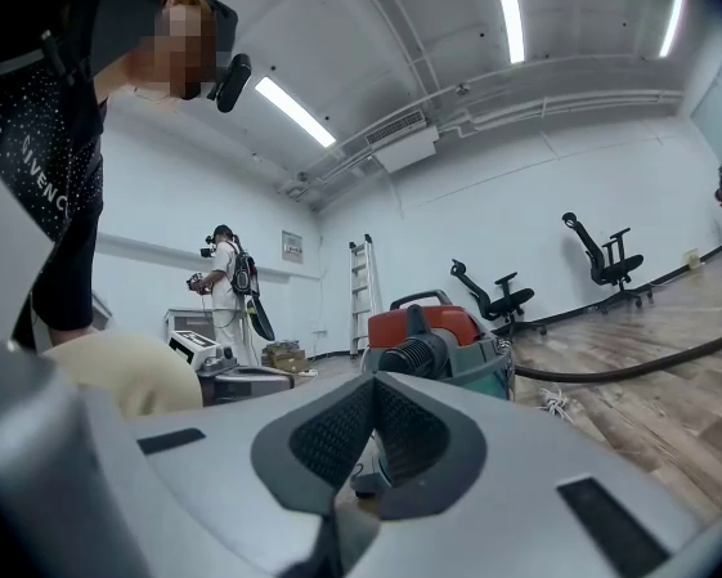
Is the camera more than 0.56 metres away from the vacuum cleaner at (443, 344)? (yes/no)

no

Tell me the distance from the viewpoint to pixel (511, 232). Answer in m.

2.23

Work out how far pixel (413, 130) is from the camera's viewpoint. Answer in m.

2.38

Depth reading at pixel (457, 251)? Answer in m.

2.65

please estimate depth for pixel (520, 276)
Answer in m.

2.14

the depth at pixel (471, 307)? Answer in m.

2.48

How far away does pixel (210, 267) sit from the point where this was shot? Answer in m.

2.26

